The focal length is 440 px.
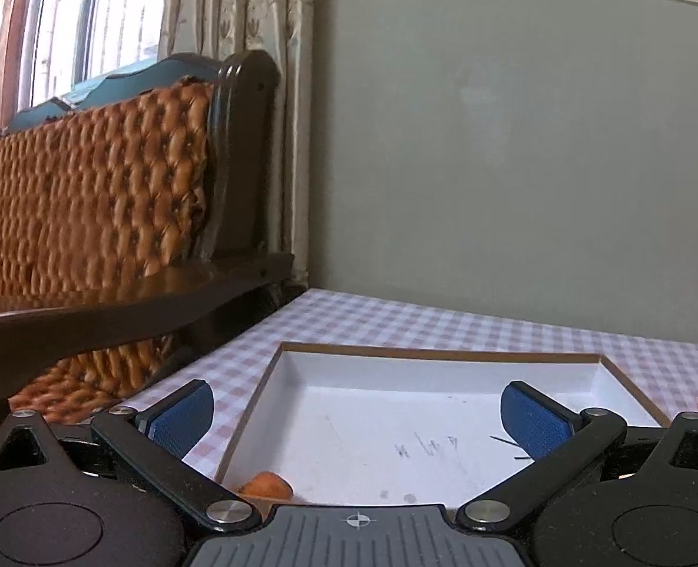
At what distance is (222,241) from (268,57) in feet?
1.005

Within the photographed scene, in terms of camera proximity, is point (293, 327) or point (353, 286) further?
point (353, 286)

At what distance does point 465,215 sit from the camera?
25.84 inches

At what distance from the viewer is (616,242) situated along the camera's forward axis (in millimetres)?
566

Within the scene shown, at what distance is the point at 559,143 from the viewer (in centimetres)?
57.1

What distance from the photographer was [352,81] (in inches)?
26.71

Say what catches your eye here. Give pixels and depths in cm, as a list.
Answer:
- shallow white box (436, 425): 35.6 cm
- checked tablecloth (418, 325): 59.0 cm

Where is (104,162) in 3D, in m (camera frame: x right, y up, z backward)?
(-0.442, 0.216, -0.686)

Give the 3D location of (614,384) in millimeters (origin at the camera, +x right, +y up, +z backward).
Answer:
(252, -97, -357)

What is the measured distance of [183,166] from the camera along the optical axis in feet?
1.996

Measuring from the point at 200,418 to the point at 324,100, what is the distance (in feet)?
2.231

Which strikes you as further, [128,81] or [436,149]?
[128,81]

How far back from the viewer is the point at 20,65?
126.6 cm

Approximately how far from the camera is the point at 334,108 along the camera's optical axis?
70.2cm

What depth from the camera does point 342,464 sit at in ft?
1.005

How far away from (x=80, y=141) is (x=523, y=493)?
36.76 inches

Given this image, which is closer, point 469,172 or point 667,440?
point 667,440

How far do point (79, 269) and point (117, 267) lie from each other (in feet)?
0.387
